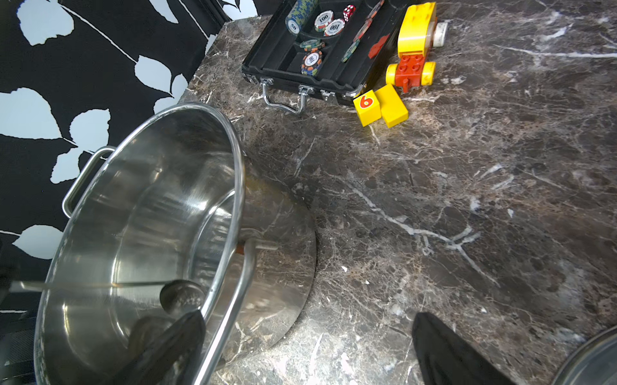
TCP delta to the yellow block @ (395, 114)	Right by 12.1 centimetres; up by 5.1 centimetres; forward by 25.2 centimetres.
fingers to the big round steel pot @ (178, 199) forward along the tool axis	22.2 centimetres.
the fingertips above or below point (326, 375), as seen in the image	Above.
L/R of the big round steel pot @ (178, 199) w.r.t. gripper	Left.
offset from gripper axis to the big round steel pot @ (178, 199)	Left by 19.0 centimetres; down by 5.7 centimetres.
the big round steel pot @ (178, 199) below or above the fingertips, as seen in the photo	Above.
